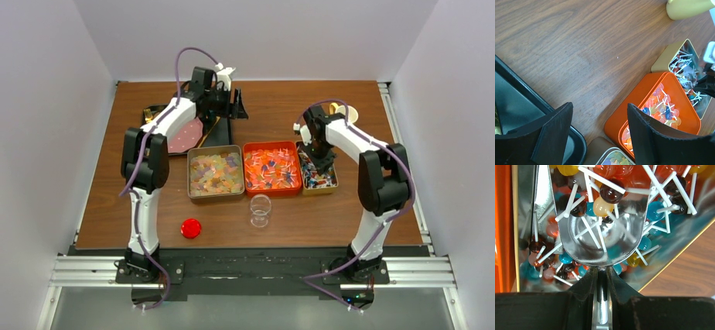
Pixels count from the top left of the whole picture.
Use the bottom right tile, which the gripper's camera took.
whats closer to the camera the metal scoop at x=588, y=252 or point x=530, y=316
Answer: point x=530, y=316
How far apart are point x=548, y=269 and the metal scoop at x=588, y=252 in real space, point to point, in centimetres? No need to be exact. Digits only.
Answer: 8
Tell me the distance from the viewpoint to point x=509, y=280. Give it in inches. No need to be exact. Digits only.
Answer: 4
